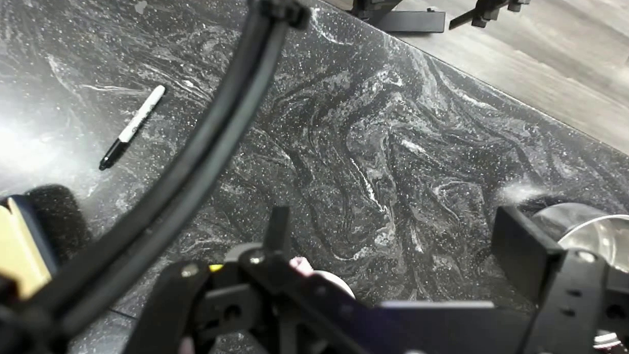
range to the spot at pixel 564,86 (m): 1.51
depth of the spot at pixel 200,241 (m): 0.53
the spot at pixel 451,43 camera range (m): 1.43
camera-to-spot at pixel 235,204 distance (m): 0.52
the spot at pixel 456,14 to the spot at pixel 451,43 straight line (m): 0.11
